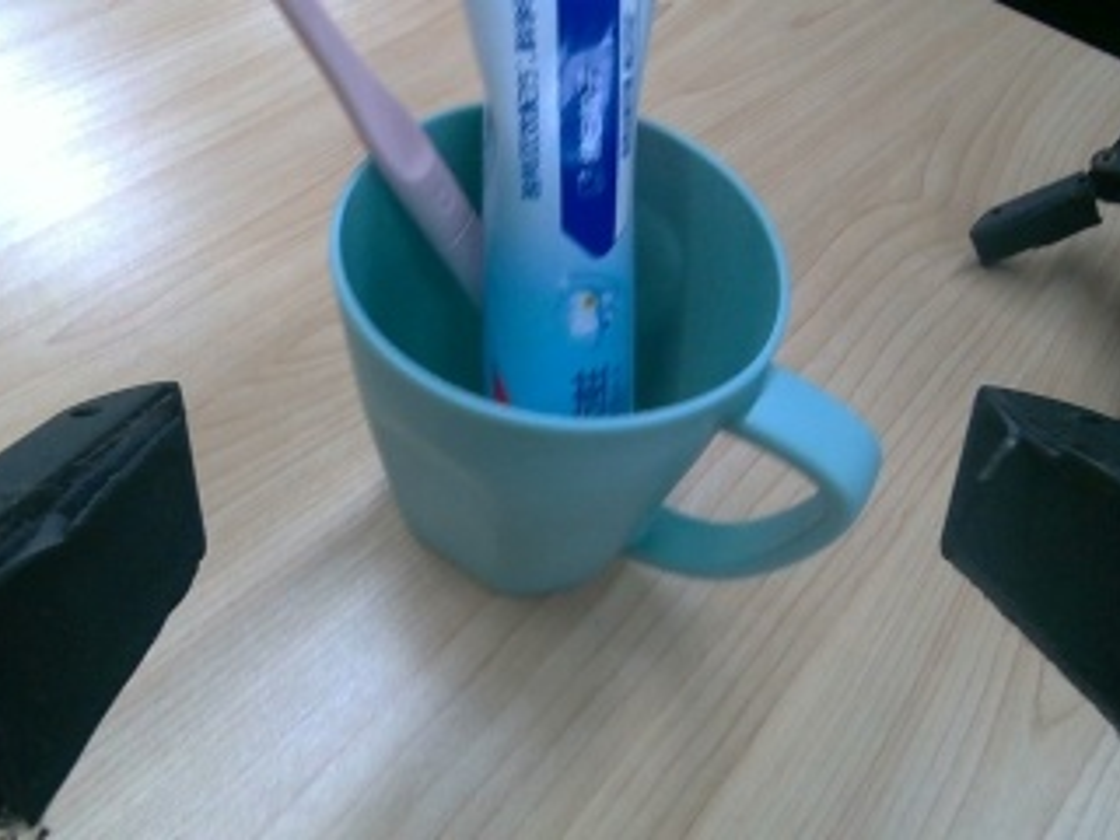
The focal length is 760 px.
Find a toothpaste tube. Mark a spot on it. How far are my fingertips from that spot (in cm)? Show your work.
Where the fingertips would meet: pixel (592, 433), depth: about 11.2 cm
Toothpaste tube: pixel (565, 47), depth: about 12.5 cm
Ahead = object depth - fingertip depth = 12.5 - 11.2 = 1.3 cm
Right of the fingertips: about -0.3 cm
Down from the fingertips: about -6.4 cm
Total distance = sqrt(ahead^2 + right^2 + down^2) = sqrt(1.3^2 + (-0.3)^2 + (-6.4)^2) = 6.5 cm
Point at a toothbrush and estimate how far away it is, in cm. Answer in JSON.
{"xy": [404, 152], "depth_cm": 14.9}
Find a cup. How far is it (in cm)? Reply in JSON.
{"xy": [526, 491], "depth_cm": 14.4}
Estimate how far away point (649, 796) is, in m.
0.187
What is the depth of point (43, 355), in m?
0.238
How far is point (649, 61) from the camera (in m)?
0.354
